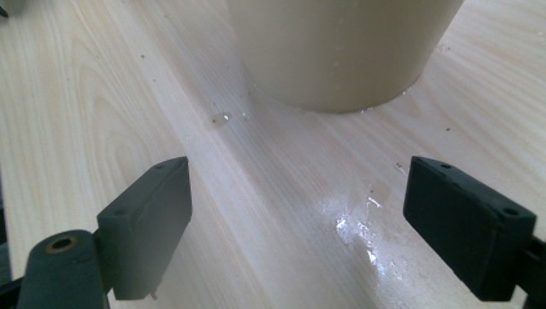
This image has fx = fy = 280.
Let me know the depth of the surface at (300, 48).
approximately 14.1 centimetres

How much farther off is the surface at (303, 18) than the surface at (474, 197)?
approximately 5.6 centimetres

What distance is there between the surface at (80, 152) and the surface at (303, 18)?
approximately 16.3 centimetres

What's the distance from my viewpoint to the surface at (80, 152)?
approximately 18.2 centimetres

